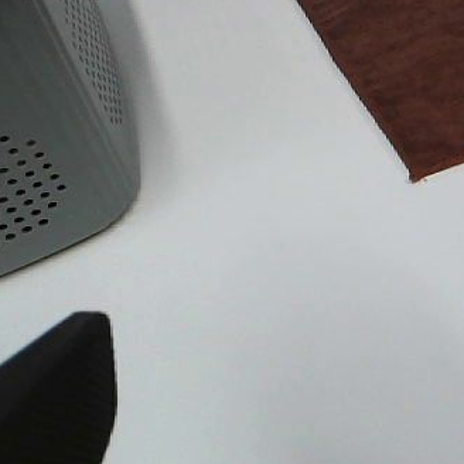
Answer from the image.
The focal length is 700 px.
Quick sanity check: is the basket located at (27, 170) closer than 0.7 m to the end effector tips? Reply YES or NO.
YES
